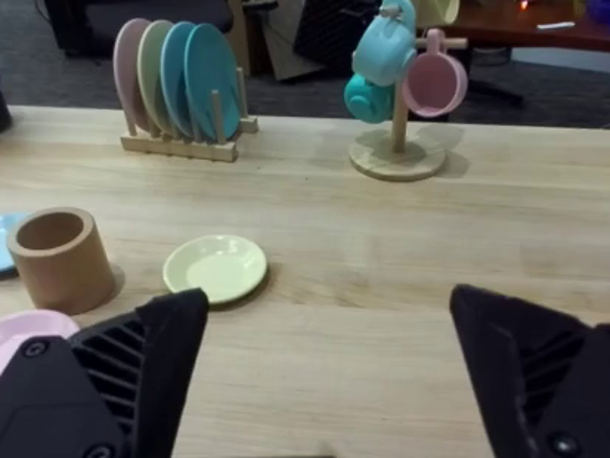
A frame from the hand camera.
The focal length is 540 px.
Q1. Before I do anything, I need to know how wide the pale yellow plate at 216,265 is. [metres]
A1. 0.079 meters

Q2. Calculate the distance from the brown cup at 58,228 to the pale yellow plate at 216,265. [metres]
A2. 0.118 meters

Q3. Depth estimate for the brown cup, please. [metres]
A3. 0.399 meters

